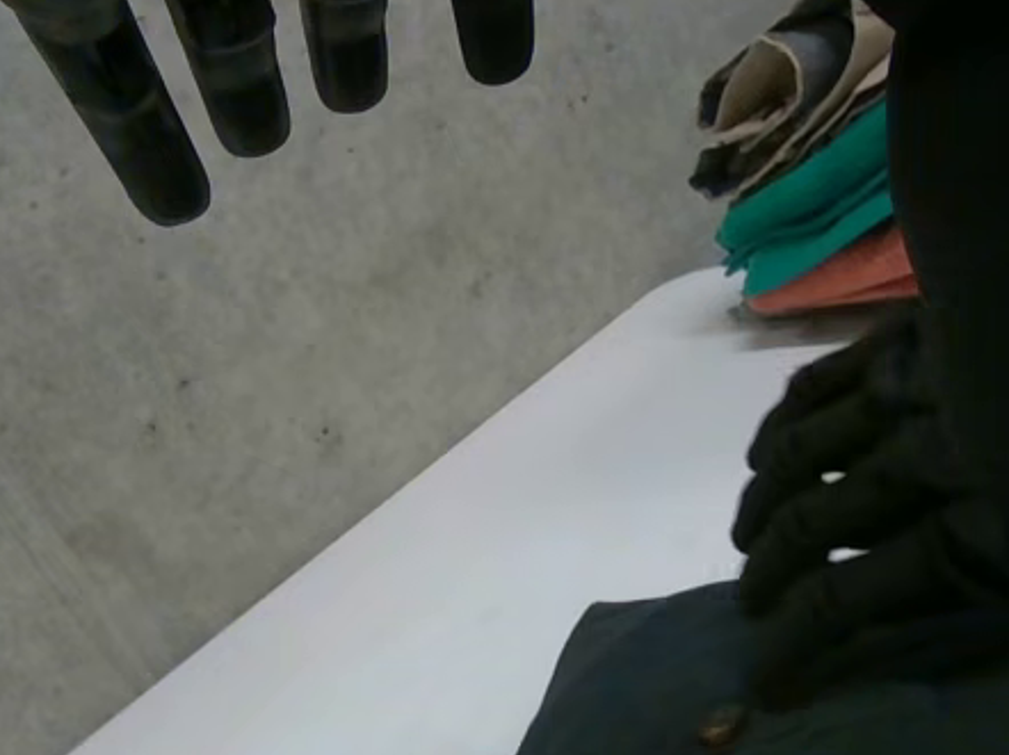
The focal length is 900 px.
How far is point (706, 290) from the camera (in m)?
0.865
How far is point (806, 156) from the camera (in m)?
0.571
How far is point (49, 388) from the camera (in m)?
0.593
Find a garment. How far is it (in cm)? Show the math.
Position in the image: (832, 199)
Edge pixels: (795, 172), (846, 245)
Apparent size = sqrt((846 - 795)**2 + (245 - 172)**2) = 89 px
Actual size ~ 5.8 cm
Depth = focal length * actual size / apparent size = 900 * 5.8 / 89 = 58.7 cm
